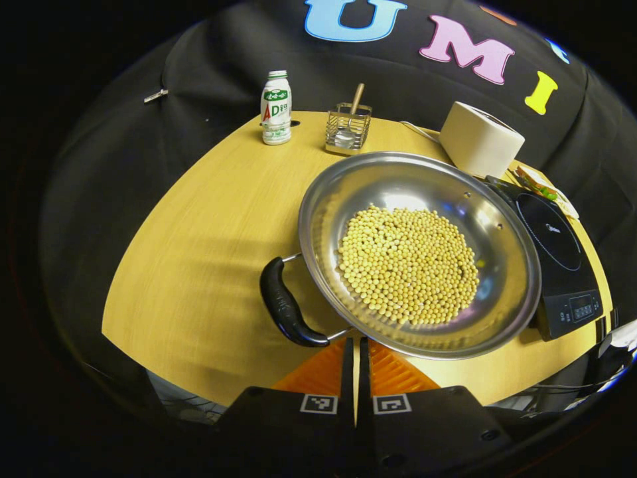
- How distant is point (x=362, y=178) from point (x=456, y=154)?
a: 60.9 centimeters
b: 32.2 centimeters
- b
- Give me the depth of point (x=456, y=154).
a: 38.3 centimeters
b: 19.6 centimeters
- a
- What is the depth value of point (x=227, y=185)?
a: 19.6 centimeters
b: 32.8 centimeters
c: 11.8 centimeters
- b
